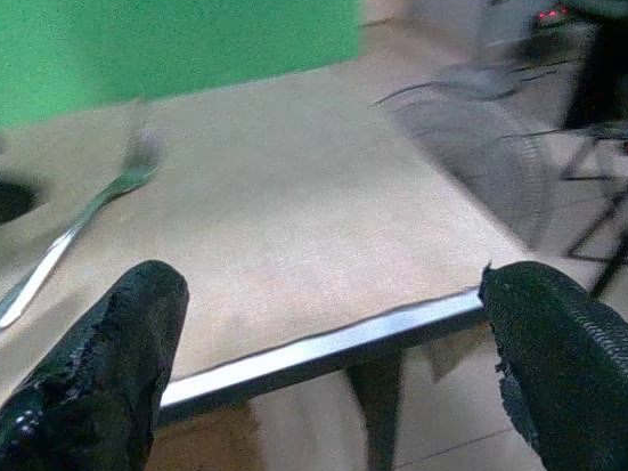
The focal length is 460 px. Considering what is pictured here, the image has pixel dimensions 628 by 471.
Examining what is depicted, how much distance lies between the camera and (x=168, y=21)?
0.414 metres

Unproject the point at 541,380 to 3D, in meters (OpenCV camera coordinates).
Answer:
(0.038, 0.024, 0.077)

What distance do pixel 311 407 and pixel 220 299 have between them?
2.283 feet

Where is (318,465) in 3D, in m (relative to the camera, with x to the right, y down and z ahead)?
(0.008, 0.408, 0.818)

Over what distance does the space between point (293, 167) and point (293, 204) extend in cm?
4.7

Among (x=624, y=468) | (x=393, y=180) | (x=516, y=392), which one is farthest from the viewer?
(x=393, y=180)

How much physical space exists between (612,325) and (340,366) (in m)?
0.168

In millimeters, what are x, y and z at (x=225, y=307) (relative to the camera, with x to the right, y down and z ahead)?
(-48, 39, 248)

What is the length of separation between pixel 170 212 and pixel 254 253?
0.080 m

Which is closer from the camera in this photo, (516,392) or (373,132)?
(516,392)

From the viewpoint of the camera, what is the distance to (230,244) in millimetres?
286

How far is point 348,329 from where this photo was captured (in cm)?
23.3

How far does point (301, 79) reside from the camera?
0.473 meters

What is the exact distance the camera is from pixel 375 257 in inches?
10.58

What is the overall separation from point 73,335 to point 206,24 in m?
0.419

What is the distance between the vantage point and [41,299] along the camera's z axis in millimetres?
263

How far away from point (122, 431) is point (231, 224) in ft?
0.780

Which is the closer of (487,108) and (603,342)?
(603,342)

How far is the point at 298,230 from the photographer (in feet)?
0.956

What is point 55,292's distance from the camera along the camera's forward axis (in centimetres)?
26.6

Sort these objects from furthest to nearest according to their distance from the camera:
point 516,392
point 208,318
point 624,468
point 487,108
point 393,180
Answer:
1. point 487,108
2. point 393,180
3. point 208,318
4. point 516,392
5. point 624,468

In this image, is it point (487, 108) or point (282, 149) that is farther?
point (487, 108)

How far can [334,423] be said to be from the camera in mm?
860
